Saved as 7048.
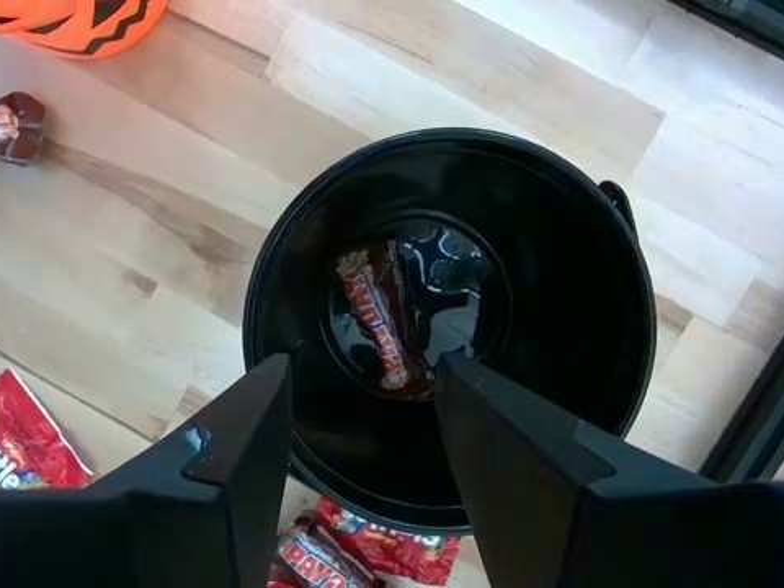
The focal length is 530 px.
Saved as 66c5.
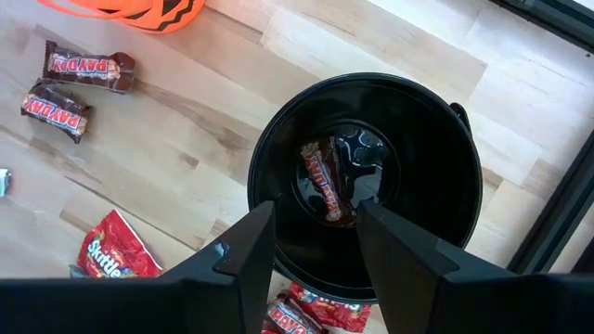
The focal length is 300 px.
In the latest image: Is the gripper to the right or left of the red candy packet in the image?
Right.

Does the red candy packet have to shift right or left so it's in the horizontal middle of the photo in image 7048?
Right.

